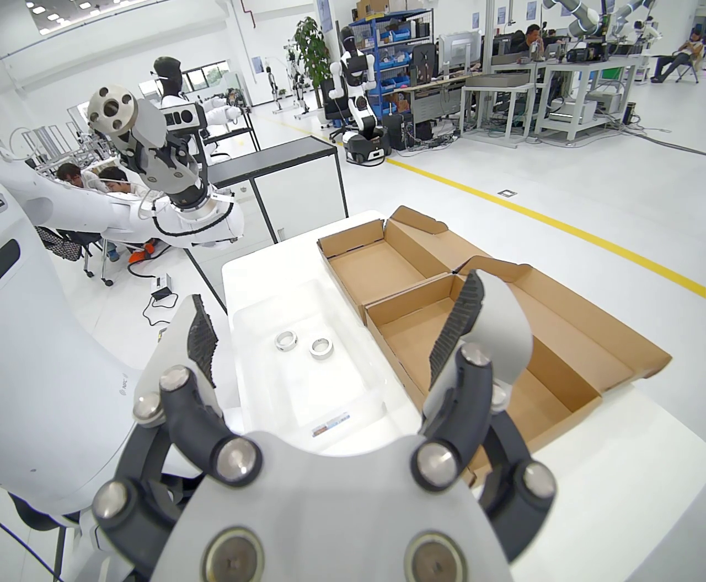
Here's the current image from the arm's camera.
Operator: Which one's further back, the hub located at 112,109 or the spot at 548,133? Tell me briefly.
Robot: The spot at 548,133, I'd say.
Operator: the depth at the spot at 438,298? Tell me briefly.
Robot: Depth: 598 mm.
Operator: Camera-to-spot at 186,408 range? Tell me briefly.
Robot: Roughly 69 mm from the viewpoint.
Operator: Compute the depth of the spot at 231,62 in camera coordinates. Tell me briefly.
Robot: The spot at 231,62 sits about 5131 mm away.
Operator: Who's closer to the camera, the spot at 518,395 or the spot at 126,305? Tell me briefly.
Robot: Pretty sure it's the spot at 518,395.
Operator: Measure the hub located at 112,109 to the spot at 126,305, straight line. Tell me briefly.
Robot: I get 2317 mm.
